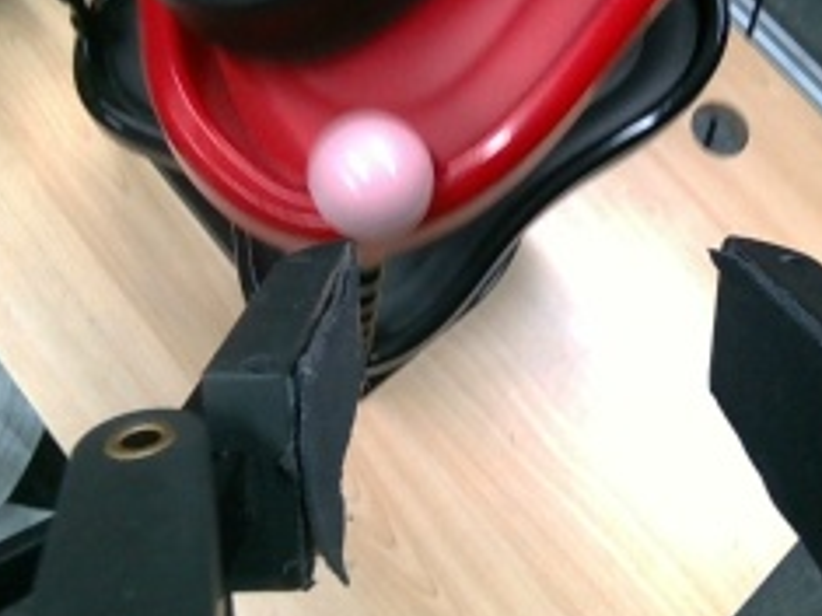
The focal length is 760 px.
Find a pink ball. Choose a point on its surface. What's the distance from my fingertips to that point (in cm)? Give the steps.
Where the fingertips would meet: at (534, 285), depth ≈ 11.2 cm
Pink ball: at (369, 176), depth ≈ 19.1 cm
Ahead = object depth − fingertip depth = 19.1 − 11.2 = 7.9 cm
Right of the fingertips ≈ -3.5 cm
Down from the fingertips ≈ -2.3 cm
Straight-line distance = √(ahead² + right² + down²) = √(7.9² + (-3.5)² + (-2.3)²) = 8.9 cm
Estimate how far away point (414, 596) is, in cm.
46.9
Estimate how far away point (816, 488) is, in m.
0.078
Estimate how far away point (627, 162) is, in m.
0.588
